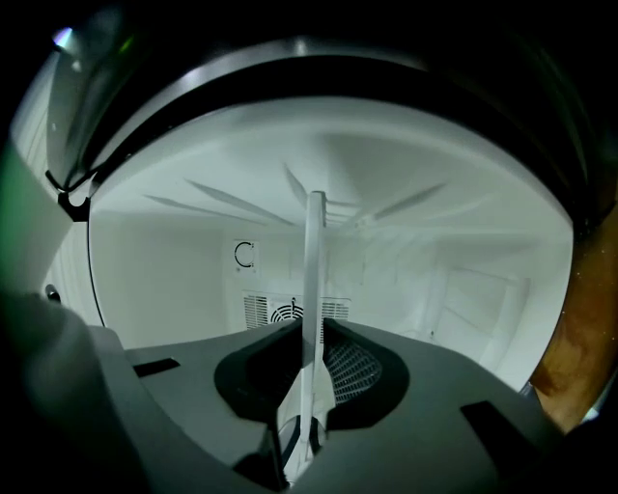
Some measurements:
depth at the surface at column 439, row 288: 20 cm
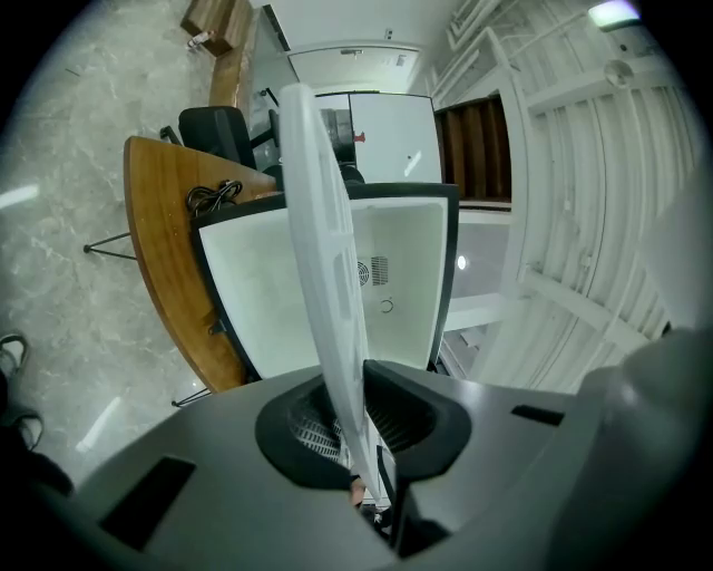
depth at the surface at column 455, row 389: 6 cm
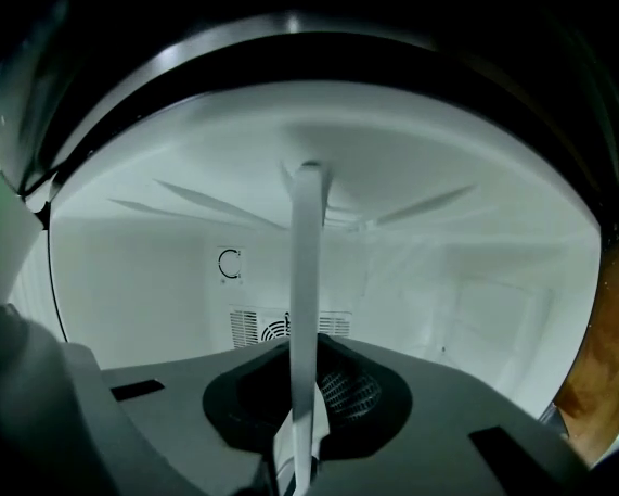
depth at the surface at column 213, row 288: 24 cm
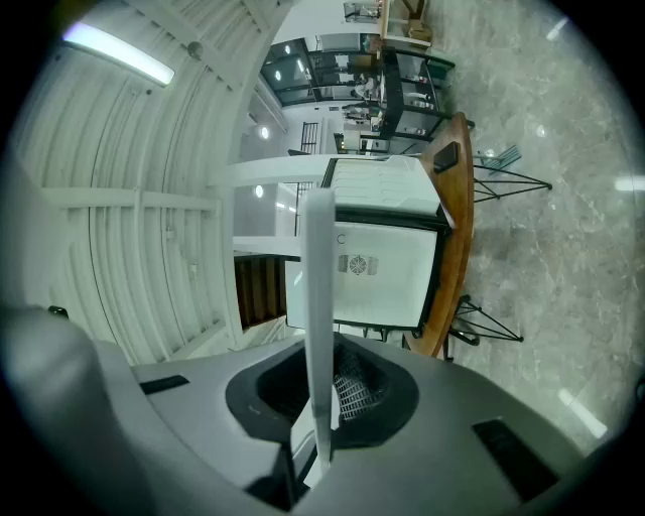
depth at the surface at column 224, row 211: 164 cm
